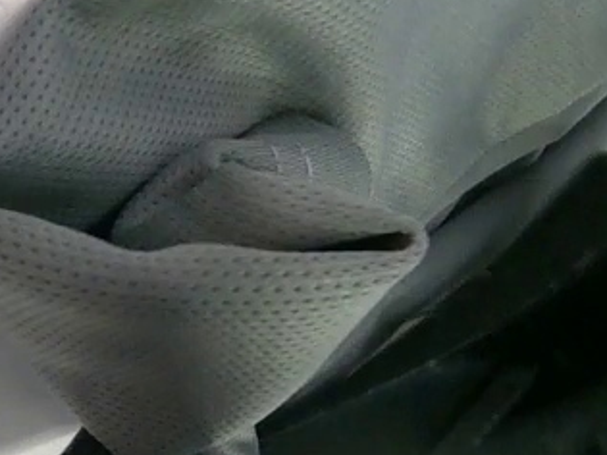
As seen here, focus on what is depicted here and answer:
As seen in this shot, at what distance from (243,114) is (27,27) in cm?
3.6

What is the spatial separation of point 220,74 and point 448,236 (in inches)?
3.61

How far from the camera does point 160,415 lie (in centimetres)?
10.6

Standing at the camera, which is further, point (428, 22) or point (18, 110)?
point (428, 22)

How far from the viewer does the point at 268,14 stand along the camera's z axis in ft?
0.331

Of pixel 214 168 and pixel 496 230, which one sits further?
pixel 496 230

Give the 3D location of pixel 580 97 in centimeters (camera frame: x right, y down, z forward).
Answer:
(5.9, -2.7, 17.9)

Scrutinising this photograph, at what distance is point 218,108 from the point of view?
0.108 m

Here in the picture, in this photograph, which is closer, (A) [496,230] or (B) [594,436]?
(B) [594,436]

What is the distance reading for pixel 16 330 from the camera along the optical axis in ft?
0.306

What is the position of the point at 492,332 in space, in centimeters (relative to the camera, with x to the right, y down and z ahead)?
(4.2, 2.4, 17.5)

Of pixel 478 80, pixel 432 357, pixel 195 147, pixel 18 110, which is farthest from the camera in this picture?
pixel 432 357

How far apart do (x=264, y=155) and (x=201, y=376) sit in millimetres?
33

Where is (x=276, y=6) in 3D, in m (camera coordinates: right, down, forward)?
(-0.004, -0.028, 0.101)

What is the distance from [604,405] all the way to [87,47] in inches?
4.62

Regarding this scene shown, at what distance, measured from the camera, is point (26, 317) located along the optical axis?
0.301 ft

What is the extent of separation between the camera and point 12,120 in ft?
0.286

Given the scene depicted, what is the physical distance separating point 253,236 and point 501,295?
0.302 feet

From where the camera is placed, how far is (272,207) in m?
0.103

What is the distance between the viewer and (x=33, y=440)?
0.432 ft

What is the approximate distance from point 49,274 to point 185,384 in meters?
0.026

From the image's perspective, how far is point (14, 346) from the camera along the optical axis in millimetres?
113

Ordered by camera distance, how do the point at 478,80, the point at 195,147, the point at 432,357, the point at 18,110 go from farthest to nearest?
the point at 432,357, the point at 478,80, the point at 195,147, the point at 18,110
